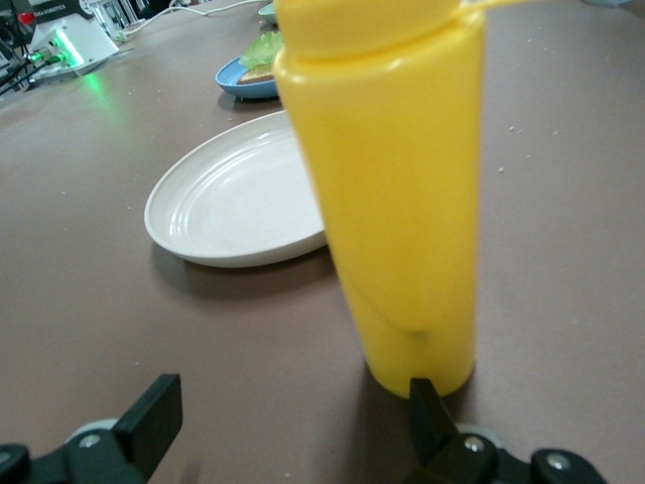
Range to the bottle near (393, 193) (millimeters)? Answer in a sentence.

The camera sees the bottle near (393, 193) at a depth of 94 mm.

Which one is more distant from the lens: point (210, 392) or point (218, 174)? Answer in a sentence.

Comparing how far point (210, 392) and point (218, 174) are from the camera, the farther is point (218, 174).

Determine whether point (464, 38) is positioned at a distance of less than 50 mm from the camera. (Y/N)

N

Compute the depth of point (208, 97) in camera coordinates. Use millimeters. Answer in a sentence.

By my estimate, point (208, 97) is 547 mm from the camera.

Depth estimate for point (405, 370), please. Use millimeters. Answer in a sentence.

The distance from the camera to point (405, 370) is 146 mm.

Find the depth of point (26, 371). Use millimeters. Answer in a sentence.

Point (26, 371) has a depth from the camera of 223 mm.

